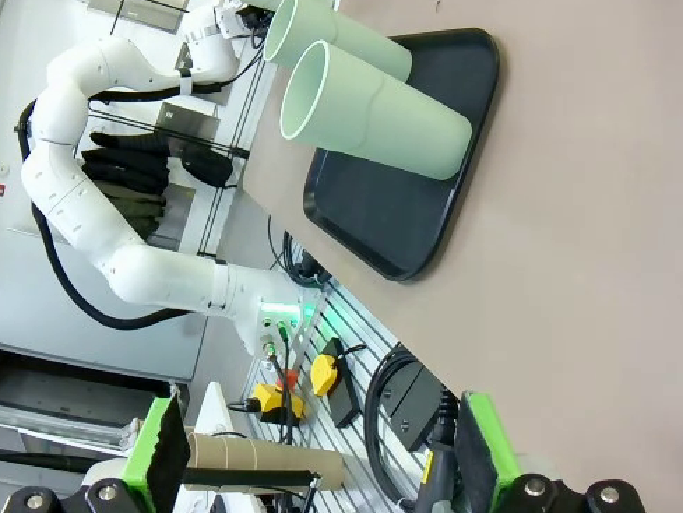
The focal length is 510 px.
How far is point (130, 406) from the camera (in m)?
5.400
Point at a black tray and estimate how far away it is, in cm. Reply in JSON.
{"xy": [387, 214], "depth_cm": 54.7}
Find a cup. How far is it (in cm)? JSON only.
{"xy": [344, 106], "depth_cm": 37.4}
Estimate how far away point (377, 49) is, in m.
0.530
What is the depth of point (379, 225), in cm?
55.8
